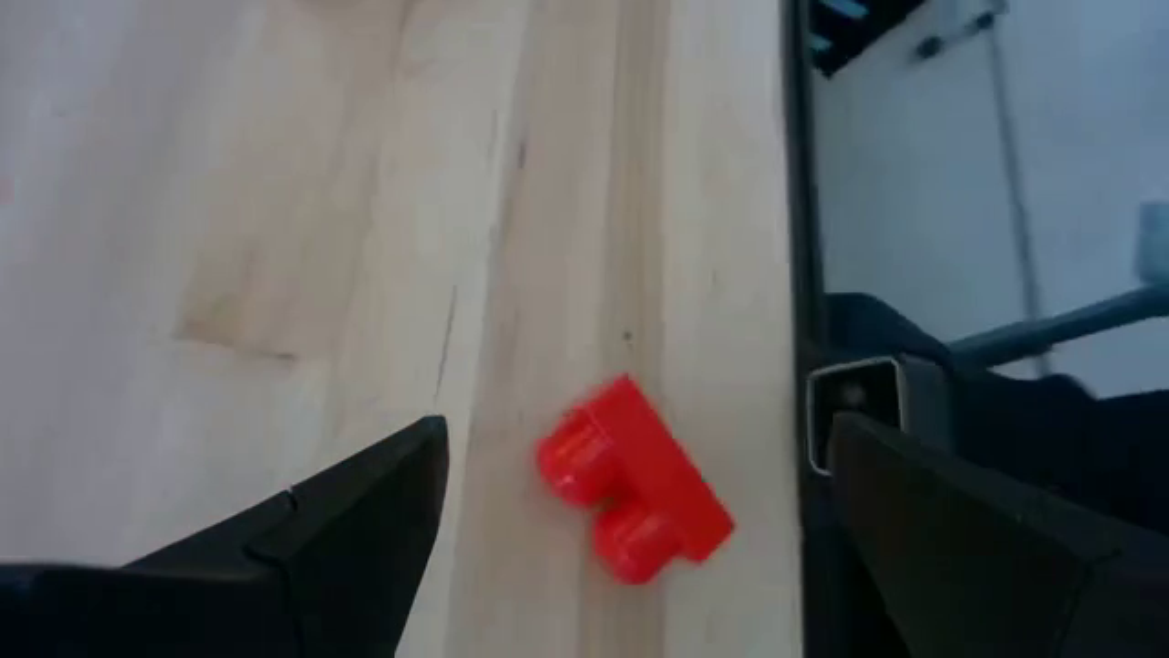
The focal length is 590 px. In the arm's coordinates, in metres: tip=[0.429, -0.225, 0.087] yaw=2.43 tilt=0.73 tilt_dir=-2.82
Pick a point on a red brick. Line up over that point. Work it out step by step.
Red brick: pixel (631, 479)
Going straight down, the gripper lands at: (494, 463)
Gap right in the picture ≈ 0.036 m
Gap up in the picture ≈ -0.006 m
Picture right, in the arm's axes = (cos(yaw), sin(yaw)) = (cos(2.43), sin(2.43)) = (-0.757, 0.653)
Picture up, in the arm's axes = (-sin(yaw), cos(yaw)) = (-0.653, -0.757)
Move = gap right * picture right + gap up * picture up = 0.036 * (-0.757, 0.653) + (-0.006) * (-0.653, -0.757) = (-0.023, 0.028) m
Goal = tip + move = (0.429, -0.225) + (-0.023, 0.028) = (0.406, -0.197) m
Length of the move = sqrt((-0.023)^2 + 0.028^2) = 0.036 m
Lined up before moving (within 0.02 m)? 0.036 >= 0.02, so no
